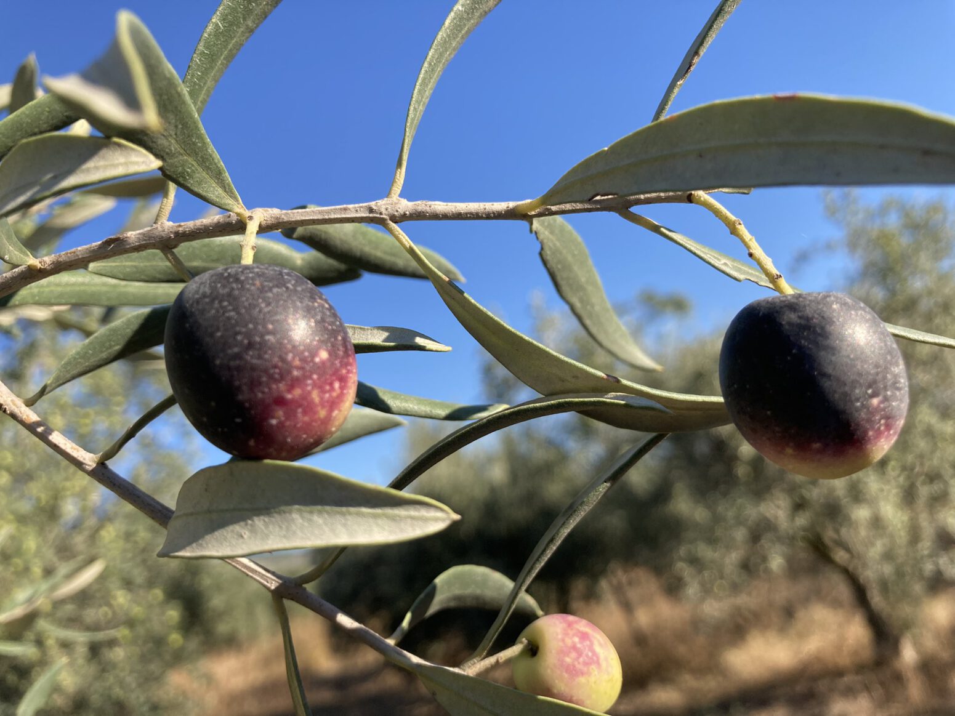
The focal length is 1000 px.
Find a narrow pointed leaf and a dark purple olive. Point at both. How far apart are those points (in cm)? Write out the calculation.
Narrow pointed leaf: at (563, 367), depth ~ 11.6 cm
Dark purple olive: at (259, 362), depth ~ 10.2 cm
Offset across the image ~ 3.2 cm
Depth offset = 11.6 - 10.2 = 1.4 cm
Total distance = sqrt(offset across the image**2 + depth offset**2) = sqrt(3.2**2 + 1.4**2) = 3.5 cm
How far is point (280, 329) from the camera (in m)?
0.103
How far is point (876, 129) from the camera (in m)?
0.088
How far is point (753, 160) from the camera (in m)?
0.095
